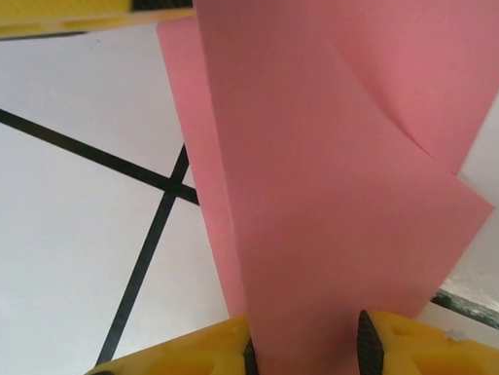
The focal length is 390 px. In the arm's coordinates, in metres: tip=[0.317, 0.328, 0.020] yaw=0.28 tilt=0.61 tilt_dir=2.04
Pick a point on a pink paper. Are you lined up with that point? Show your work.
Pink paper: at (429, 28)
Where the gripper would land if lowered straight down: (314, 331)
Error right in the picture: about 0.032 m
Error up in the picture: about 0.077 m
Picture right, in the arm's axes = (cos(yaw), sin(yaw)) = (cos(0.28), sin(0.28)) = (0.961, 0.276)
Picture up, in the arm's axes = (-sin(yaw), cos(yaw)) = (-0.276, 0.961)
Move = error right * picture right + error up * picture up = 0.032 * (0.961, 0.276) + 0.077 * (-0.276, 0.961) = (0.009, 0.083) m
Target = tip + move = (0.317, 0.328) + (0.009, 0.083) = (0.326, 0.411) m
Length of the move = sqrt(0.009^2 + 0.083^2) = 0.083 m
Lined up (within 0.02 m)? 0.083 >= 0.02, so no
